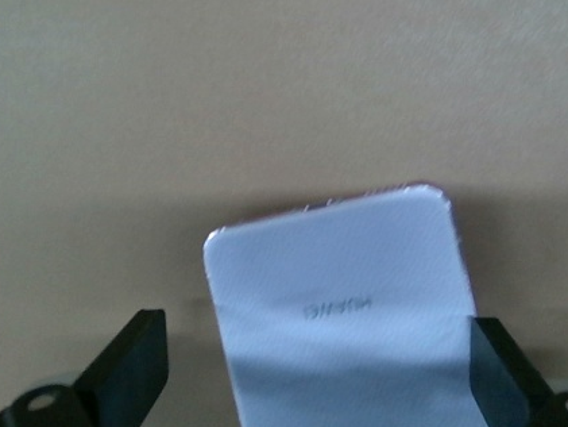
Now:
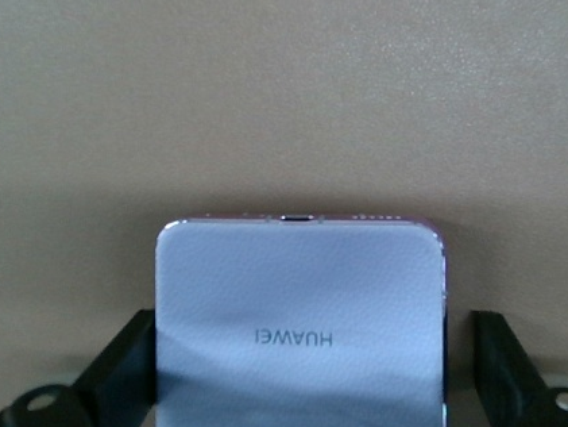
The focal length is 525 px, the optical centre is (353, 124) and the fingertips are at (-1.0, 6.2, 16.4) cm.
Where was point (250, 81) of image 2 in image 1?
[272, 88]
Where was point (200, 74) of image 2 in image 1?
[228, 87]
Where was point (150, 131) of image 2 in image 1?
[192, 142]
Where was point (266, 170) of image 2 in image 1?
[295, 164]
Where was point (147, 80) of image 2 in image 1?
[184, 98]
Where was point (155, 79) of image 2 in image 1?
[191, 96]
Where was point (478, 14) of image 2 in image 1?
[467, 2]
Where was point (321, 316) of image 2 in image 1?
[357, 283]
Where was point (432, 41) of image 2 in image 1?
[428, 31]
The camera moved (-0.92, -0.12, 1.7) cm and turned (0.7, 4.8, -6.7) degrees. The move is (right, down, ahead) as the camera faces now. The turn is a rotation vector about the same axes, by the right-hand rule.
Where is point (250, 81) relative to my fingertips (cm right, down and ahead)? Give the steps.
Match in image 1: (272, 88)
Lens distortion: small
Without the rotation = (272, 88) rotated by (-0.7, -4.8, 6.7) degrees = (231, 82)
Shift in x = 231 - 250 = -19 px
Pixels from centre = 231 - 353 = -122 px
Depth = (focal length * move right - pixels from centre * move ahead) / shift = (525 * (-0.92) - (-122) * 1.7) / (-19) = (-483 - (-207.4)) / (-19) = -275.6 / (-19) = 14.5 cm
Right of the camera = (x - centre x) * depth / focal length = (250 - 353) * 14.5 / 525 = -2.8 cm
Down from the camera = (y - centre y) * depth / focal length = (81 - 124) * 14.5 / 525 = -1.2 cm
Offset = (right, down, depth) - fingertips = (-2.8, -1.2, 14.5) - (-1.0, 6.2, 16.4) = (-1.8, -7.4, -1.9) cm
Between the fingers? no
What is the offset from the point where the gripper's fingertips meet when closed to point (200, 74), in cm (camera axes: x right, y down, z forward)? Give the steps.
Match in image 1: (228, 87)
Lens distortion: small
Without the rotation = (228, 87) rotated by (-0.7, -4.8, 6.7) degrees = (186, 75)
Shift in x = 186 - 200 = -14 px
Pixels from centre = 186 - 353 = -167 px
Depth = (focal length * move right - pixels from centre * move ahead) / shift = (525 * (-0.92) - (-167) * 1.7) / (-14) = (-483 - (-283.9)) / (-14) = -199.1 / (-14) = 14.2 cm
Right of the camera = (x - centre x) * depth / focal length = (200 - 353) * 14.2 / 525 = -4.1 cm
Down from the camera = (y - centre y) * depth / focal length = (74 - 124) * 14.2 / 525 = -1.4 cm
Offset = (right, down, depth) - fingertips = (-4.1, -1.4, 14.2) - (-1.0, 6.2, 16.4) = (-3.1, -7.6, -2.2) cm
Between the fingers? no
